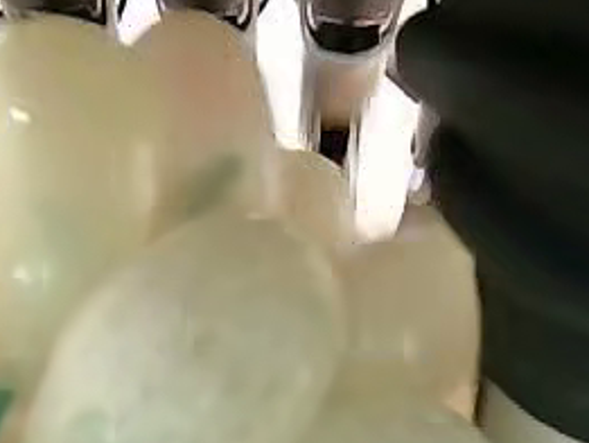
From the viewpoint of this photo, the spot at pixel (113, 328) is 74 millimeters away.
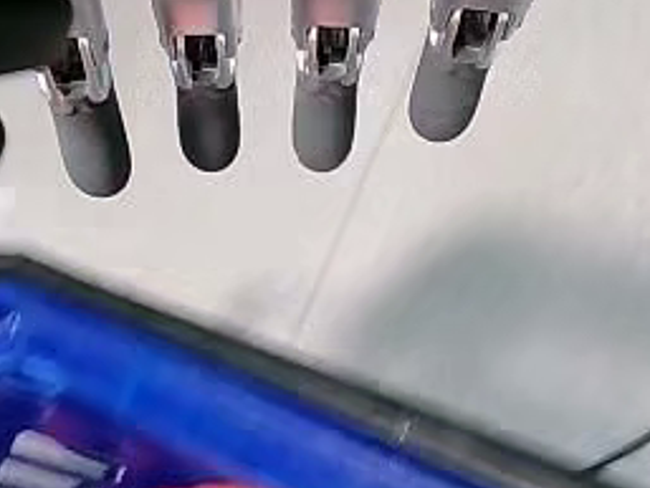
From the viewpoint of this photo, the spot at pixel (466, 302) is 568 millimeters away.
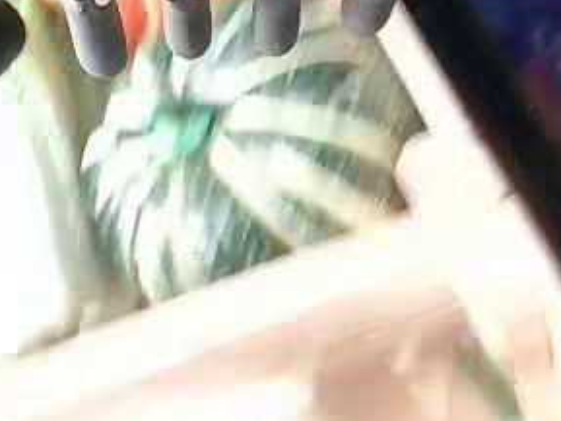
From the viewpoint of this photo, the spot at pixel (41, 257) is 397 millimeters away.
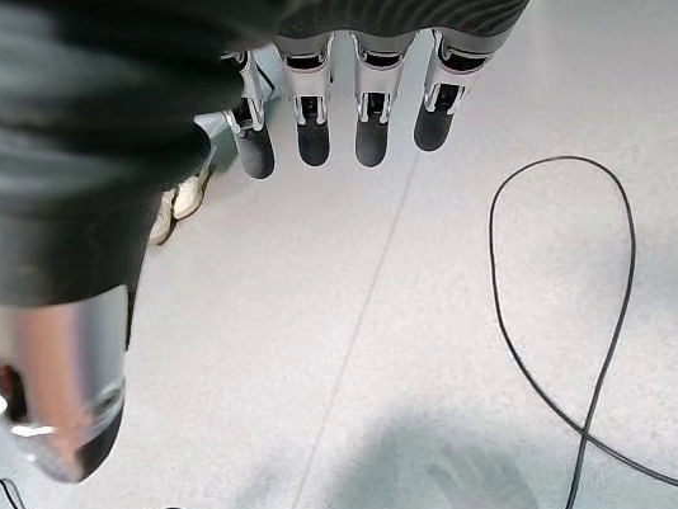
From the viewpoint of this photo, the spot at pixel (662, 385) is 412 millimeters away.
